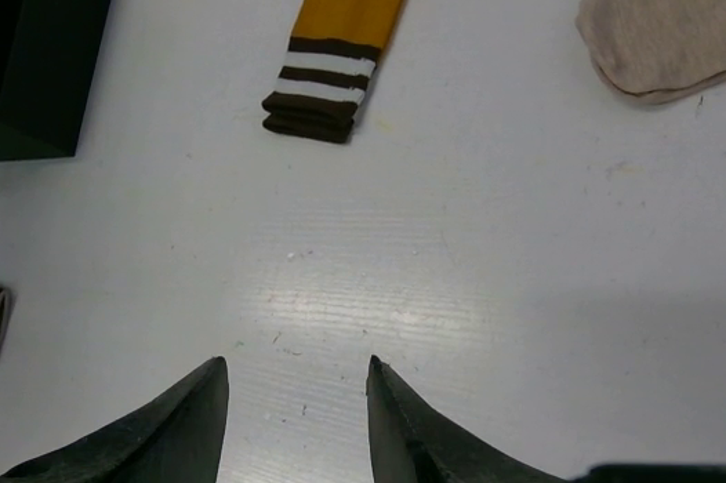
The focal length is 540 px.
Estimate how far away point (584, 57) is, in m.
0.301
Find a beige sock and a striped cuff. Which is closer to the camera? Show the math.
Beige sock: pixel (664, 39), depth ≈ 27.7 cm
Striped cuff: pixel (318, 95), depth ≈ 37.0 cm
Compare the depths: 27.7 < 37.0
Closer: beige sock
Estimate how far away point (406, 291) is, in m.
0.326
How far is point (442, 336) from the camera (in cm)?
31.1
